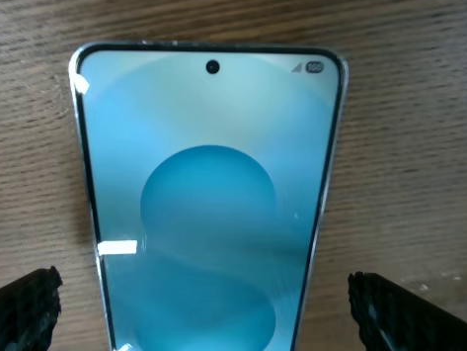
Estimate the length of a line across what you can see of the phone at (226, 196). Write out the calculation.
True span ≈ 7.2 cm
Opposite edges: (89, 196), (325, 196)
Span in pixels = 325 - 89 = 236 px
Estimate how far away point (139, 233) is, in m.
0.101
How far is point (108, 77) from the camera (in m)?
0.082
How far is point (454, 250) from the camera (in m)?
0.120
